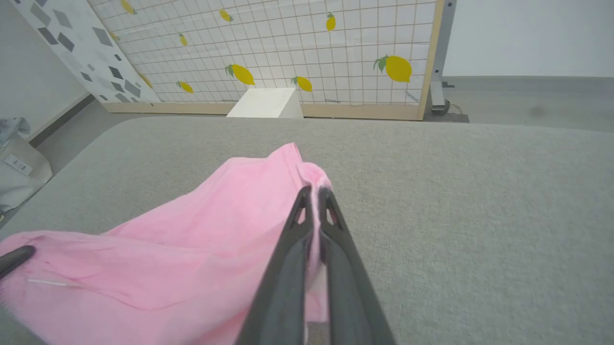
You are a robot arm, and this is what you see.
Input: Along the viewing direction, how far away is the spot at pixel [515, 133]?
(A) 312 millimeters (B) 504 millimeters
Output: (A) 312 millimeters
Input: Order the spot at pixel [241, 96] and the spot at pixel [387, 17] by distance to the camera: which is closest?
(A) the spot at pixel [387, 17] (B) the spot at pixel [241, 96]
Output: (A) the spot at pixel [387, 17]
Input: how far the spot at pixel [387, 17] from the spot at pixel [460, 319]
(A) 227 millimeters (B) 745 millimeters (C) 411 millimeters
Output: (B) 745 millimeters
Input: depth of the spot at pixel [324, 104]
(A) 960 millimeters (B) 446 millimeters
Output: (A) 960 millimeters
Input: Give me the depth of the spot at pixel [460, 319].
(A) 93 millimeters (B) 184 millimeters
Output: (B) 184 millimeters
